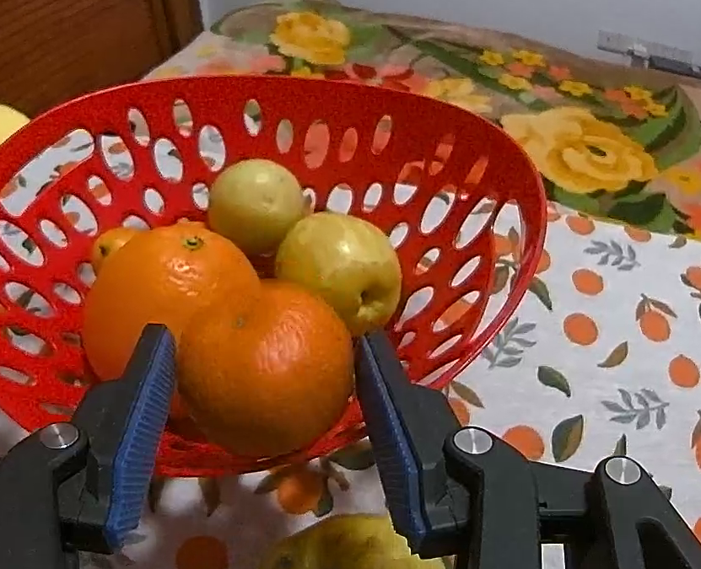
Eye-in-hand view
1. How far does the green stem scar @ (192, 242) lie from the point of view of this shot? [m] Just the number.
0.191
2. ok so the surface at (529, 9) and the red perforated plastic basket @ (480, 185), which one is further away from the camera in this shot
surface at (529, 9)
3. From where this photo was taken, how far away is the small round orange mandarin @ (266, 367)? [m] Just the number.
0.107
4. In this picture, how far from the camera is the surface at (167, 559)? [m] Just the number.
0.183
